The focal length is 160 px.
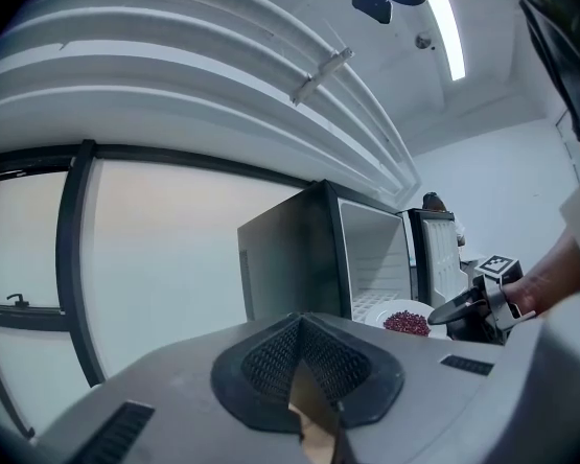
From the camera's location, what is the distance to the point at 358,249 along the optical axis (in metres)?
0.557

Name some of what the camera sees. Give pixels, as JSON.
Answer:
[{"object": "held plate", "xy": [389, 311]}]

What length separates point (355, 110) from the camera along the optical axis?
2.997 feet

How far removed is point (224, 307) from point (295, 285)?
762mm

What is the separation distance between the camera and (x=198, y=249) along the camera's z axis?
80.6cm

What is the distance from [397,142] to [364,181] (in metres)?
0.554

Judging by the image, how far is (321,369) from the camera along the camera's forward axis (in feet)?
0.254

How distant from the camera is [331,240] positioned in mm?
196

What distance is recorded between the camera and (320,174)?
52.75 inches

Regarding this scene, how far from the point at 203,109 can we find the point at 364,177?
5.479 feet

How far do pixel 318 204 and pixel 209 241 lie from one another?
0.816m

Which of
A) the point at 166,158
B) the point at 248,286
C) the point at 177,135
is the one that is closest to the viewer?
the point at 248,286

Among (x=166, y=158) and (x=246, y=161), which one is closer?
(x=166, y=158)

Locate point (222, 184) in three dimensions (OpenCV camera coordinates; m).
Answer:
(-0.441, -0.310, 0.968)

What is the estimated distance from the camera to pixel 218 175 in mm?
962

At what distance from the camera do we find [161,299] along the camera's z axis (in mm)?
635

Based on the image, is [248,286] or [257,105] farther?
[257,105]

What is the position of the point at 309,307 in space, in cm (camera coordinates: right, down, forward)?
(2.9, 11.5, 22.3)
